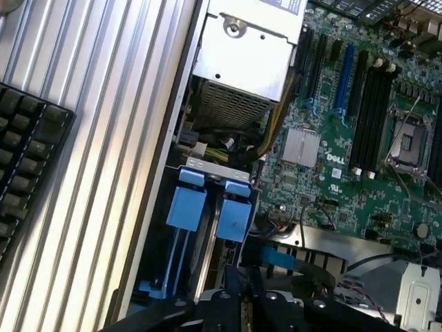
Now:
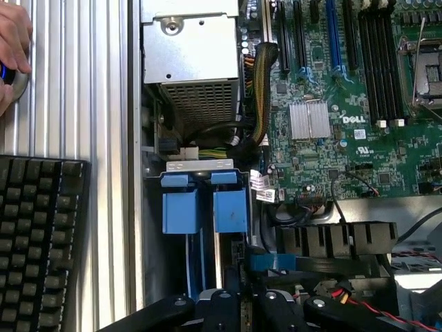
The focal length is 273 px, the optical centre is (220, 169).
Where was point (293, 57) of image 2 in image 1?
[304, 84]
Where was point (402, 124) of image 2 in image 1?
[372, 177]
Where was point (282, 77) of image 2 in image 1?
[290, 99]
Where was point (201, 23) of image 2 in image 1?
[262, 37]
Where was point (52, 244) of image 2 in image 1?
[8, 188]
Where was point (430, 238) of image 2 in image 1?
[363, 277]
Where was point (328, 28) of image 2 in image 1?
[341, 70]
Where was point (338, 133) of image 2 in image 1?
[320, 166]
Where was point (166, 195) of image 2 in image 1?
[180, 188]
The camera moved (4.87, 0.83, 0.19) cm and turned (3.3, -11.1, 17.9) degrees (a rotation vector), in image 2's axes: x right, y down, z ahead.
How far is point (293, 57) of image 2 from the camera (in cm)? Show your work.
Same point in image 1: (304, 84)
Lens distortion: small
With the camera's turn undone = (304, 84) rotated by (-3.3, 11.1, -17.9) degrees = (333, 64)
Disparity in x = 333 - 293 = 40 px
Pixels from centre = 333 - 220 = 113 px
Depth = (focal length · move right - pixels from centre · move ahead) / disparity = (273 · 4.87 - 113 · 0.19) / 40 = (1329.51 - 21.47) / 40 = 1308.04 / 40 = 32.7 cm
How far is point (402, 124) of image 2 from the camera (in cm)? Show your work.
Same point in image 1: (372, 177)
Lens distortion: small
With the camera's turn undone = (372, 177) rotated by (-3.3, 11.1, -17.9) degrees = (446, 132)
Disparity in x = 446 - 402 = 44 px
Pixels from centre = 446 - 220 = 226 px
Depth = (focal length · move right - pixels from centre · move ahead) / disparity = (273 · 4.87 - 226 · 0.19) / 44 = (1329.51 - 42.94) / 44 = 1286.57 / 44 = 29.2 cm
